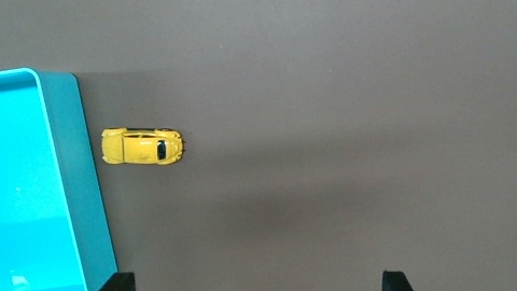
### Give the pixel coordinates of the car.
(142, 146)

